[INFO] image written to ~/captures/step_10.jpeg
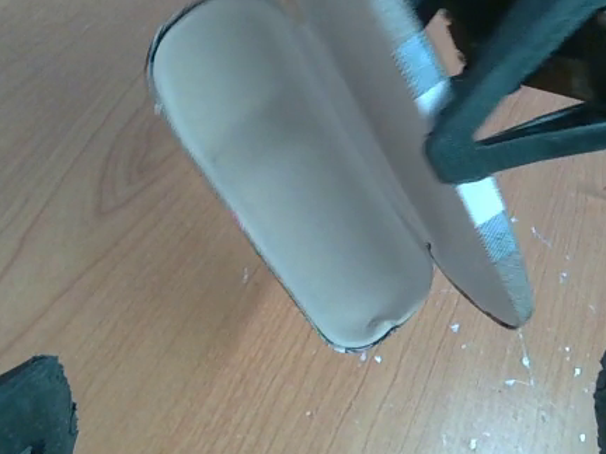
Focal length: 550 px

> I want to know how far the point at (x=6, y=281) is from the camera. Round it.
0.28 meters
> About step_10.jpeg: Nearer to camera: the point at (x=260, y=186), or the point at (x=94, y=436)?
the point at (x=260, y=186)
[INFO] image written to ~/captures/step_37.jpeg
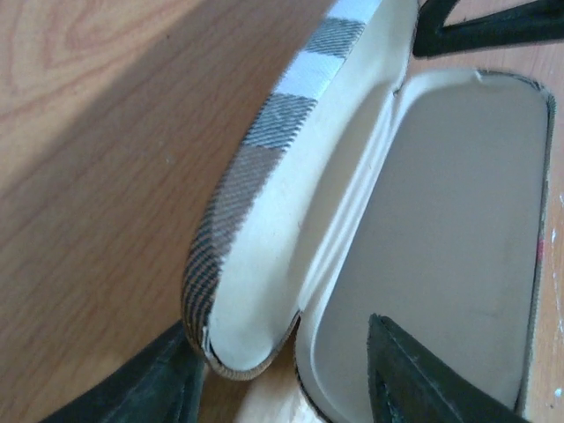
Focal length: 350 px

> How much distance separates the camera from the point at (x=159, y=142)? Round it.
0.11 meters
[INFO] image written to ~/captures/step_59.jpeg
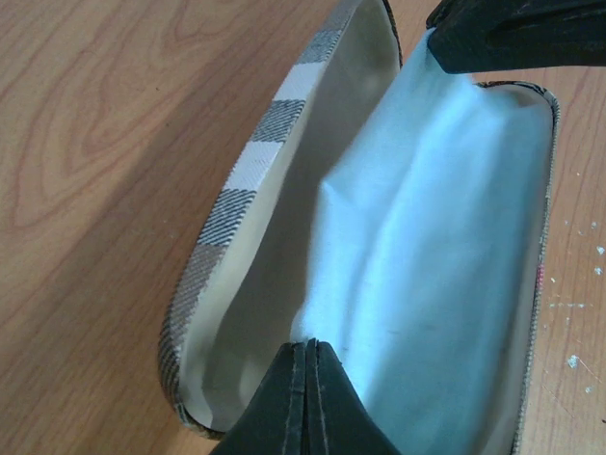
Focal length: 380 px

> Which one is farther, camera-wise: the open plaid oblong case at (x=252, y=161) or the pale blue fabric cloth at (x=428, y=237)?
the pale blue fabric cloth
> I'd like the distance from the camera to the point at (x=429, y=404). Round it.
0.11 meters
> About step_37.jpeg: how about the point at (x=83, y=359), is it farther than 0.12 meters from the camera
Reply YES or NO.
NO
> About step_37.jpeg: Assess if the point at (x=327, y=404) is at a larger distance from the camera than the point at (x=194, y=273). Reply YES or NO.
YES
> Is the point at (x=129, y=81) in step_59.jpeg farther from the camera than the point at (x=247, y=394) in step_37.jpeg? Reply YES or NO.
YES
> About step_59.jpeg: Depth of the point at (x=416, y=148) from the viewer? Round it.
0.13 meters
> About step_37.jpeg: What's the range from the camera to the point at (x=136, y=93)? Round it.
0.11 meters
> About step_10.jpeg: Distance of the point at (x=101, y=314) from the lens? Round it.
0.28 meters
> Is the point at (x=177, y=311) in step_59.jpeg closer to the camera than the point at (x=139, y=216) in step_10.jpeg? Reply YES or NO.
YES
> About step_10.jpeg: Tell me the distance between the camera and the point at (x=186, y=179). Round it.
0.34 meters
